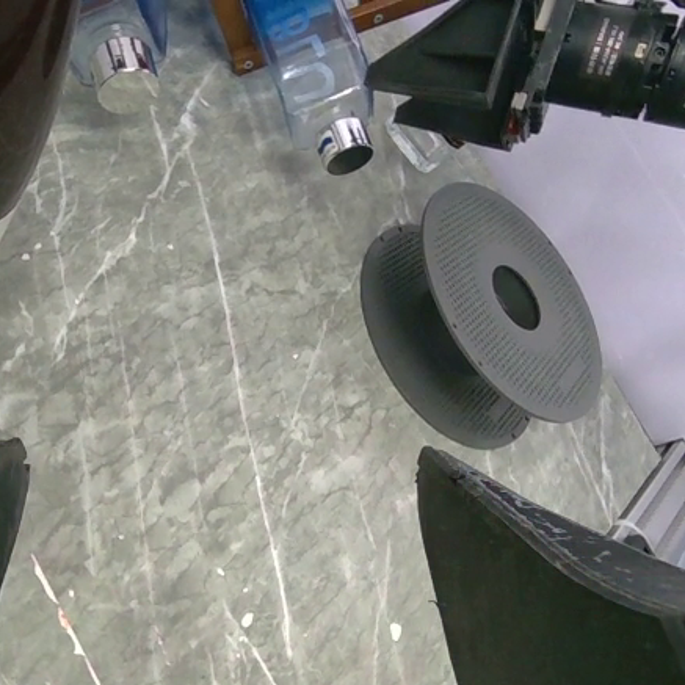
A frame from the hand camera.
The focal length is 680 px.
Of the two sideways gaps around the grey spool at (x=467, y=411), is the gap to the left border the larger one?
yes
For a grab at the centre of this view, which way should the robot correct to get the grey spool, right or left?
right
